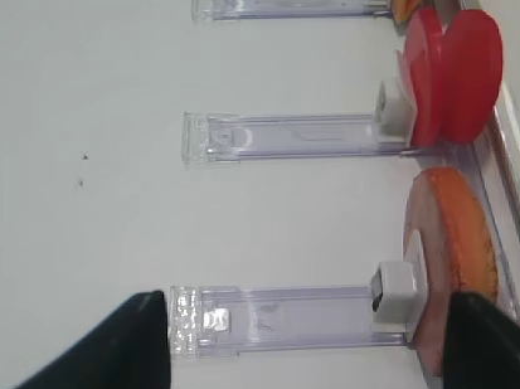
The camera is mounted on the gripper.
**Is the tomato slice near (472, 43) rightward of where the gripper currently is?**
yes

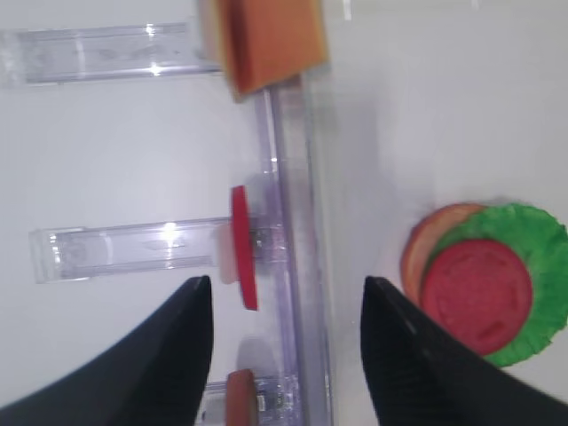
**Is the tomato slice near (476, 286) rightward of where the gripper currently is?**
yes

